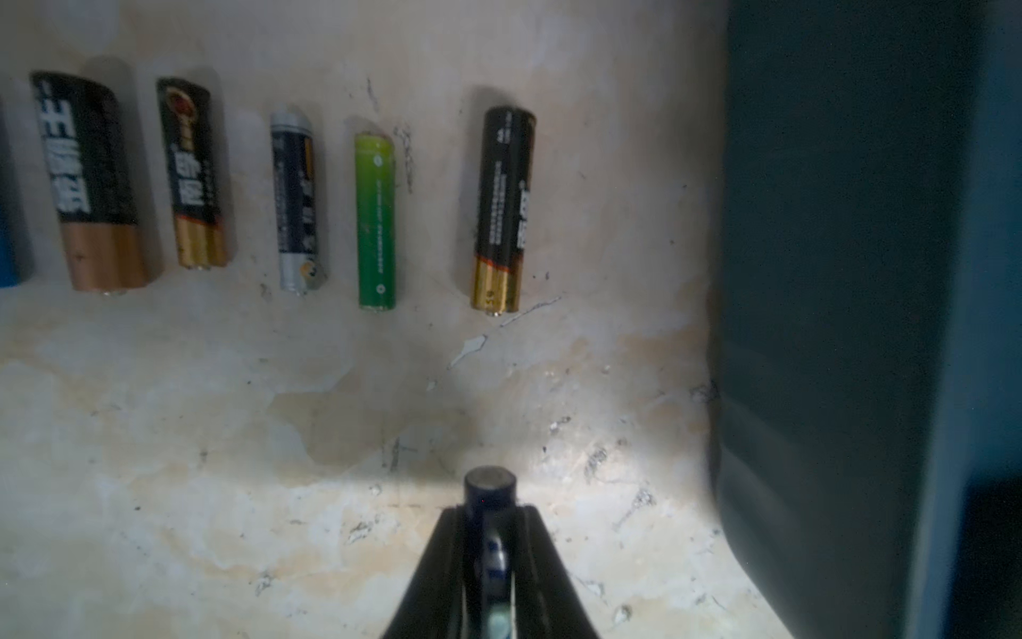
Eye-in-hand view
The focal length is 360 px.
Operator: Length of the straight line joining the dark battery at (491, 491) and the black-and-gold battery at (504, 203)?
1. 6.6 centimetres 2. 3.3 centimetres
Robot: 1. 6.6 centimetres
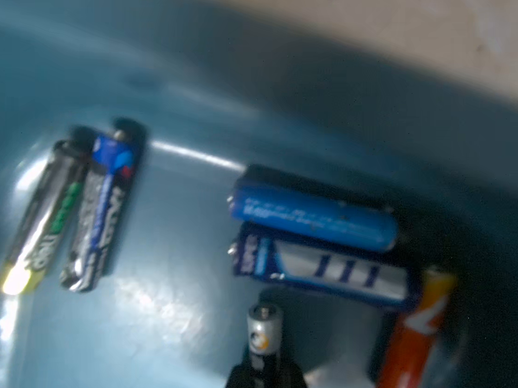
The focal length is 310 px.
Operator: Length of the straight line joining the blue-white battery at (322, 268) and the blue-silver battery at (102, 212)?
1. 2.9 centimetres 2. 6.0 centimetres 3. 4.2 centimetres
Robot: 2. 6.0 centimetres
